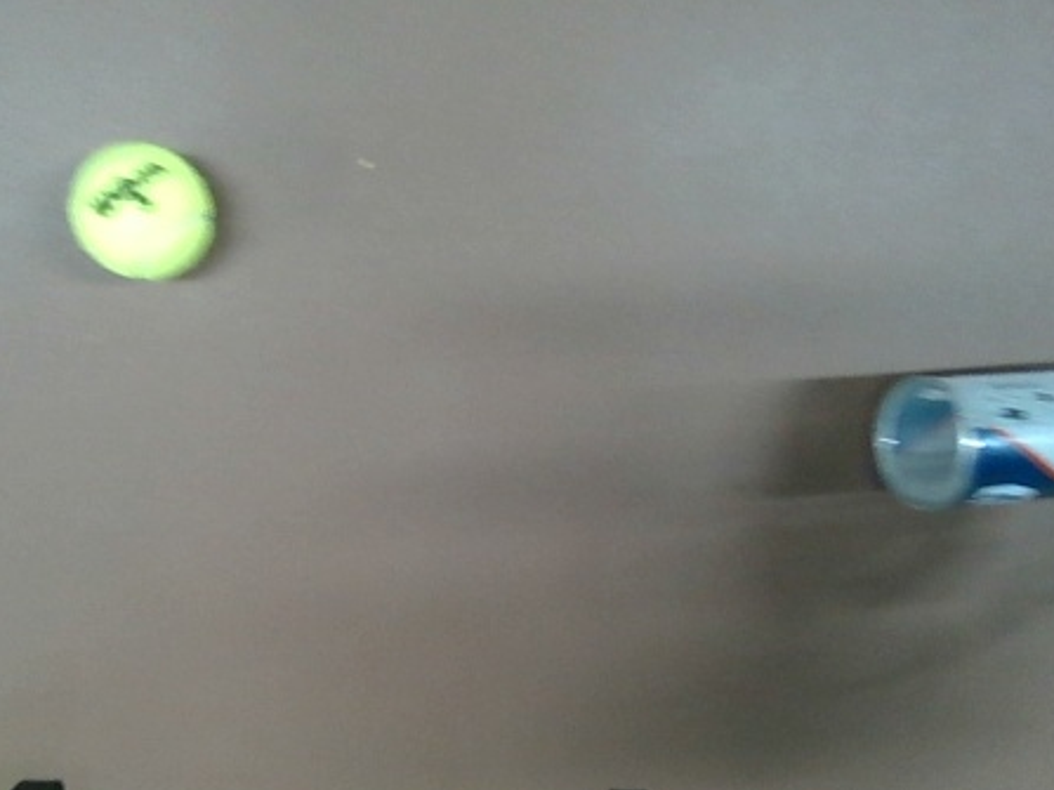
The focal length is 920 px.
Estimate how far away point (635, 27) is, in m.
0.500
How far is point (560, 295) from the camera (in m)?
0.538
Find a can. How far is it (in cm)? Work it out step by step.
Position in the image: (1012, 435)
Edge pixels: (1004, 372), (1010, 501)
Size in pixels = √((1010 - 1004)² + (501 - 372)²) = 129 px
Real size ≈ 7.6 cm
Depth = focal length · real size / size in pixels = 920 · 7.6 / 129 = 54.2 cm
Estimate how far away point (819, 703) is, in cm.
63.2
